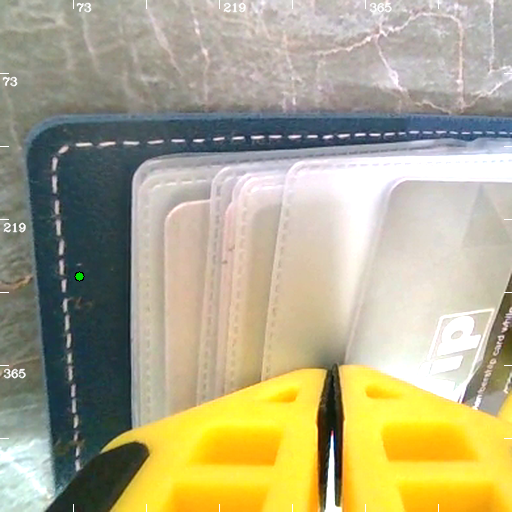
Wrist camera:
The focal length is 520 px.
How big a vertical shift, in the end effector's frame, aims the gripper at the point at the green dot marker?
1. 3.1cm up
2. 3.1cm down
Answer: 1. 3.1cm up
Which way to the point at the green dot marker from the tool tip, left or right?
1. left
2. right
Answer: 1. left
